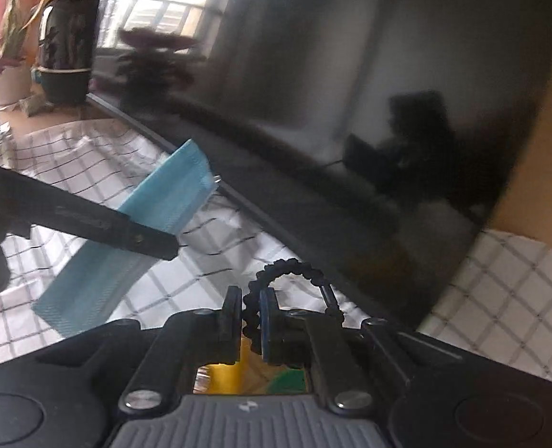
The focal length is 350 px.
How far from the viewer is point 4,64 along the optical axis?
548 mm

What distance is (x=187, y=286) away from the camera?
367mm

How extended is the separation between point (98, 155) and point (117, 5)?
11.16 inches

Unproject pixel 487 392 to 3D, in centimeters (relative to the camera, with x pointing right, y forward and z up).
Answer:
(4.1, 5.4, -3.2)

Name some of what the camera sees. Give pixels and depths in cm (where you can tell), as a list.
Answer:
- large black TV screen [340,80]: 28.7 cm
- black beaded hair tie [295,272]

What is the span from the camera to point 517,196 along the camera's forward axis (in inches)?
12.40

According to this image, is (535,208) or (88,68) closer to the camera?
(535,208)

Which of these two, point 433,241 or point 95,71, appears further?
point 95,71

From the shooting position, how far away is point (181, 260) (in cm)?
39.0

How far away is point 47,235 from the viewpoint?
422mm

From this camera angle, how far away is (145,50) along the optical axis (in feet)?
1.583

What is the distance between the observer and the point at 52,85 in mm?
643

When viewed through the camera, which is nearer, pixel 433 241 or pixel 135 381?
pixel 135 381

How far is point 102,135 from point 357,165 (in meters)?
0.614

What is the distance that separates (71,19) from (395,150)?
741mm

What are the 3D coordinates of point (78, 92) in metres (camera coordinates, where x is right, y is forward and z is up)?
(-0.437, 0.664, 0.291)

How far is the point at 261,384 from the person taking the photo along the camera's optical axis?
26.6cm

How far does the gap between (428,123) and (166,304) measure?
29.8 centimetres
